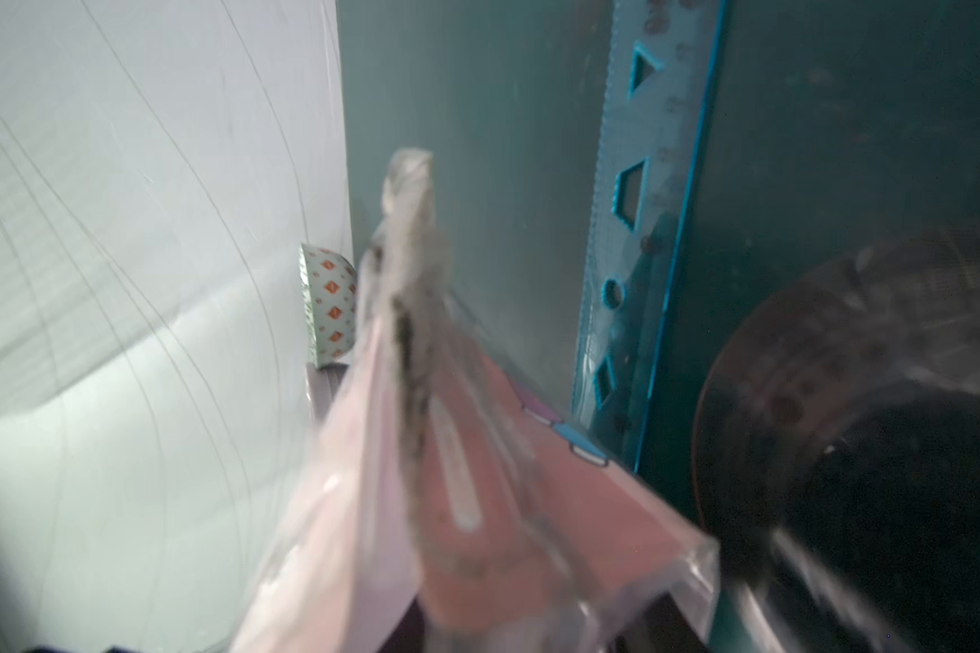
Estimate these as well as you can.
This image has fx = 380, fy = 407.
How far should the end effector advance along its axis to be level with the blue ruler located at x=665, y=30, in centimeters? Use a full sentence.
Depth-wise, along the approach, the blue ruler lies in front of the fingers by 4.4 centimeters.

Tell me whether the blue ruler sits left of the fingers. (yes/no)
no

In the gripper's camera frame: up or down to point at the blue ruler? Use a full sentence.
For the fingers to point right at the blue ruler, the wrist-cam view says move up.

